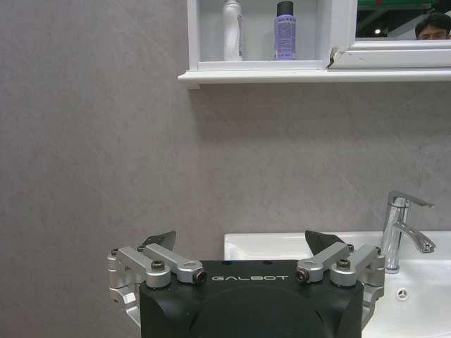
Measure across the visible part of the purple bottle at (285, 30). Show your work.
Actual span ≈ 4.2 cm
Opposite edges: (275, 30), (295, 30)
Span in pixels = 295 − 275 = 20 px
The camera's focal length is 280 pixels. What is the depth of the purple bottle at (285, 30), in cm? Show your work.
Distance from the camera = focal length × actual span ÷ span in pixels = 280 × 4.2 ÷ 20 = 58.8 cm
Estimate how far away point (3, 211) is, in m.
0.73
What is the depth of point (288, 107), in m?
0.67
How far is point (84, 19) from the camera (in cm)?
64.3
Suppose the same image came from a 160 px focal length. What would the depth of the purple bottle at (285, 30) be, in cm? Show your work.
Distance from the camera = focal length × actual span ÷ span in pixels = 160 × 4.2 ÷ 20 = 33.6 cm
